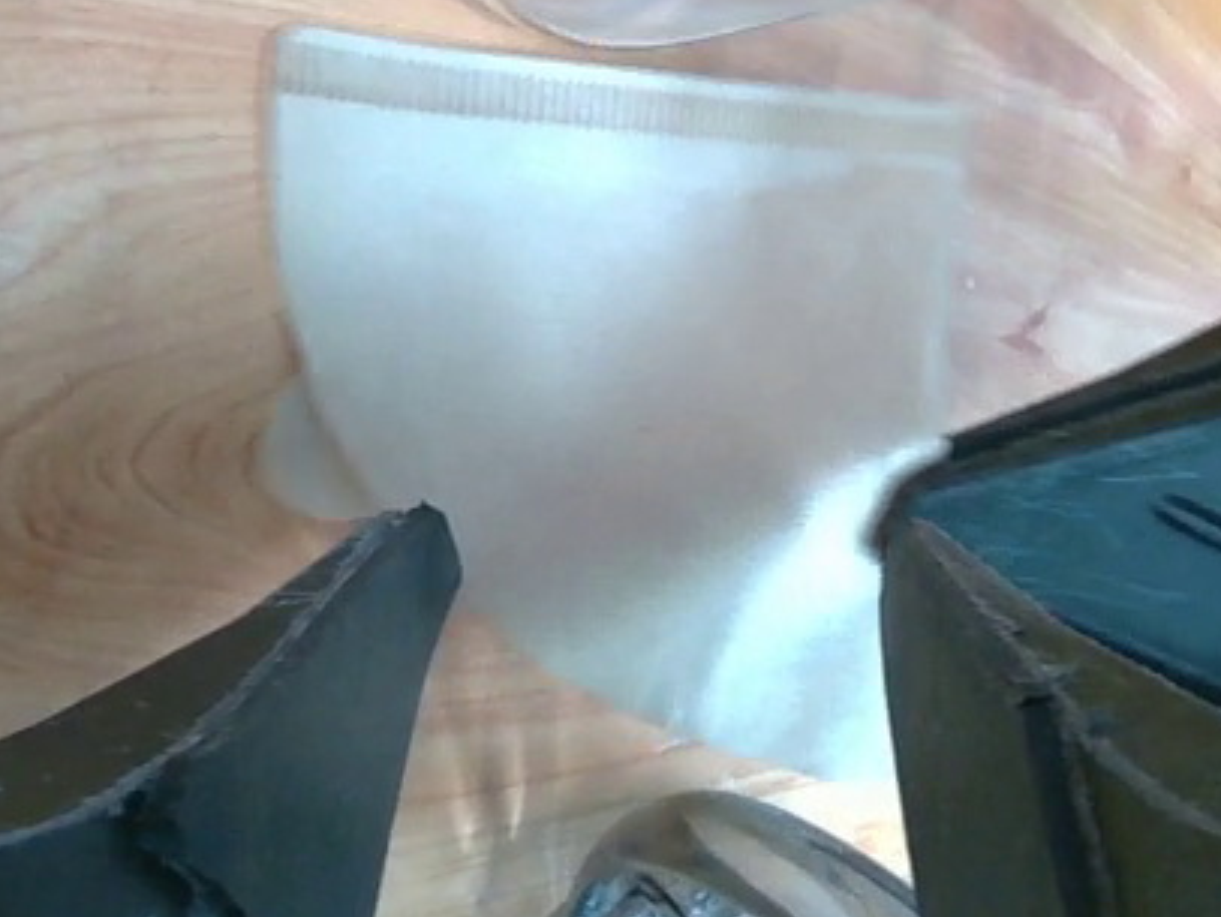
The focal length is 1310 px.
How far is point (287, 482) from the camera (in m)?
0.155
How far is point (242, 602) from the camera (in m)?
0.153
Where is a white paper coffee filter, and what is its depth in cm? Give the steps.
Position in the image: (615, 260)
Endpoints: (557, 671), (629, 71)
Size in pixels = sqrt((629 - 557)^2 + (671 - 71)^2) = 604 px
Physical size ≈ 9.1 cm
Distance from the camera = focal length * physical size / size in pixels = 1310 * 9.1 / 604 = 19.7 cm
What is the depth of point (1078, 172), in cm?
32.4
